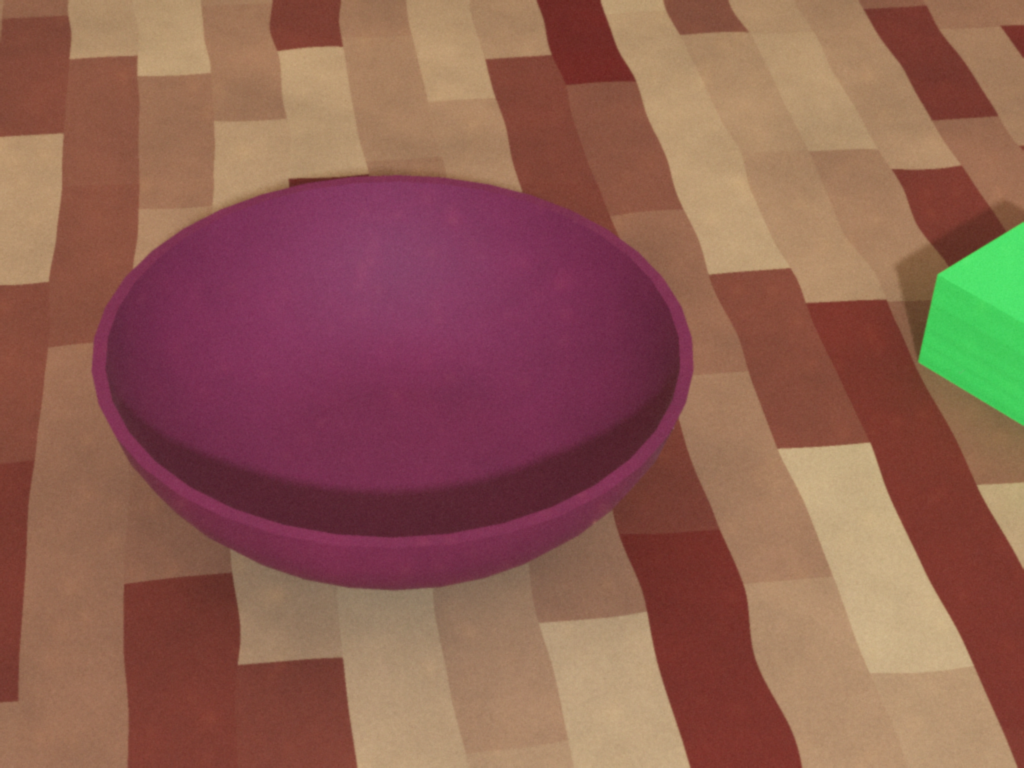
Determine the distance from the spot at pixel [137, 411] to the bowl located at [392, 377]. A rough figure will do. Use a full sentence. The estimated distance from the bowl located at [392, 377] to the spot at pixel [137, 411] is 7 cm.
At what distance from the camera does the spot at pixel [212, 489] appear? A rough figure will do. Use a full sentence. Measured from the camera, the spot at pixel [212, 489] is 41 cm away.
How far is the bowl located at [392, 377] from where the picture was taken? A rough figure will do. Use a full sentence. The z-distance from the camera to the bowl located at [392, 377] is 46 cm.
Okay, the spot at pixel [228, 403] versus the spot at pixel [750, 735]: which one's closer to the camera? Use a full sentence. Comparing the spot at pixel [228, 403] with the spot at pixel [750, 735], the nearer to the camera is the spot at pixel [750, 735].
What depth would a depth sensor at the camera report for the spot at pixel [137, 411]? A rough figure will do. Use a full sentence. In this image, the depth of the spot at pixel [137, 411] is roughly 41 cm.
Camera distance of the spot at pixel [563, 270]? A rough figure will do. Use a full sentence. The range from the camera to the spot at pixel [563, 270] is 45 cm.
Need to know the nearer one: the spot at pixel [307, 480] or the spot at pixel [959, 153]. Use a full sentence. Of the spot at pixel [307, 480] and the spot at pixel [959, 153], the lower depth value goes to the spot at pixel [307, 480].
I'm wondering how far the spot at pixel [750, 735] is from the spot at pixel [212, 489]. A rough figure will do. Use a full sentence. The spot at pixel [212, 489] and the spot at pixel [750, 735] are 13 cm apart.
